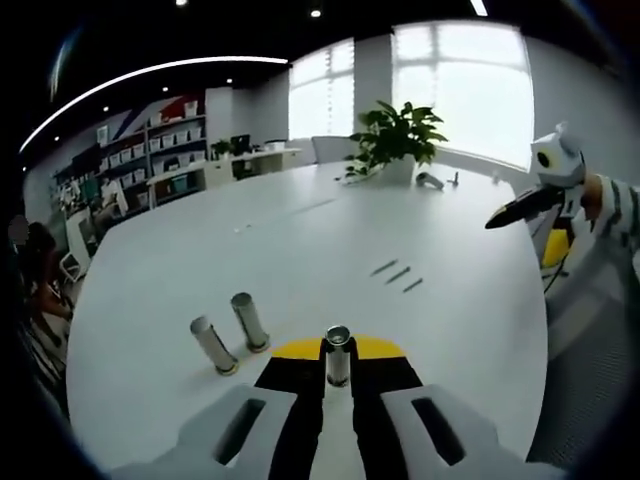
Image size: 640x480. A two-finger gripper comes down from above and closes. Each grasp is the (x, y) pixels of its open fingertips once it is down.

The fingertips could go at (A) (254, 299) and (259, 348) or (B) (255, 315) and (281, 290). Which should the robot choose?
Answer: A

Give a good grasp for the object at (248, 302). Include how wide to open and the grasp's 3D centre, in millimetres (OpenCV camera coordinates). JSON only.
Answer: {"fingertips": [[233, 330], [265, 313]], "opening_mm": 36, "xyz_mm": [-78, 72, 176]}

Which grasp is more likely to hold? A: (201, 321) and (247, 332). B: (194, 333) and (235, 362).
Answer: B

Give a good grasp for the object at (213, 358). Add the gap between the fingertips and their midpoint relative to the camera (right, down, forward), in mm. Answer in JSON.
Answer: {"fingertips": [[196, 359], [232, 335]], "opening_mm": 42, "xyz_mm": [-103, 88, 146]}

